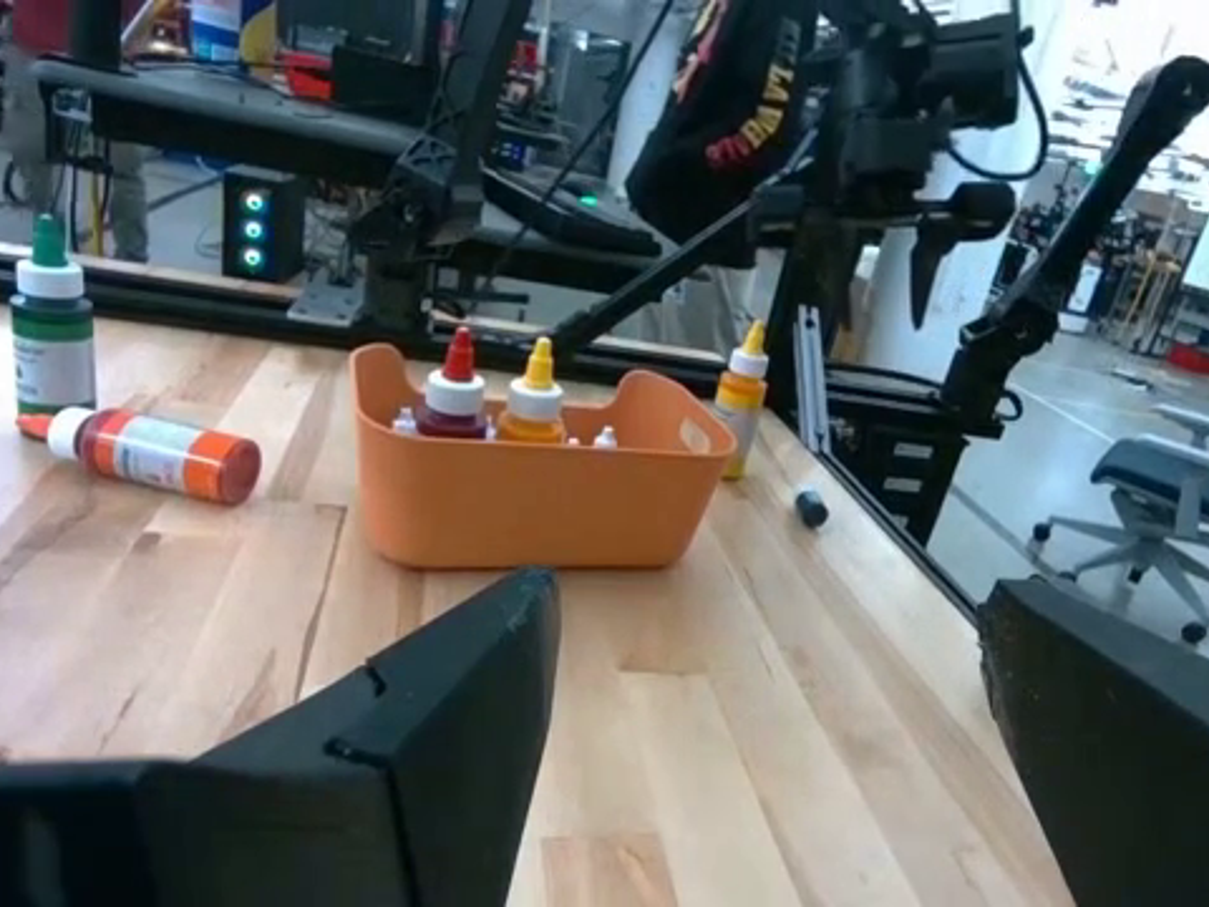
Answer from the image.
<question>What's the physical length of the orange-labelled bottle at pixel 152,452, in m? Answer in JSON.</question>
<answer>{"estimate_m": 0.140}</answer>
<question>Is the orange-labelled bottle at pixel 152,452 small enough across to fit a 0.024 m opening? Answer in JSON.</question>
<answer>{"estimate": false}</answer>
